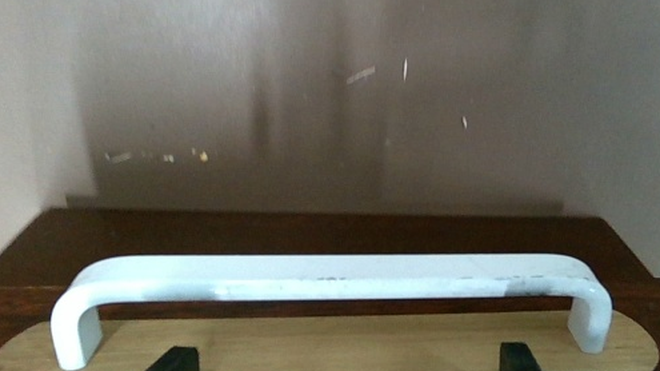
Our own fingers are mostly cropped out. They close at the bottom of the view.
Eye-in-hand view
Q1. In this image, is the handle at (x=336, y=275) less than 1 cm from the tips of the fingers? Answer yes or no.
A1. No.

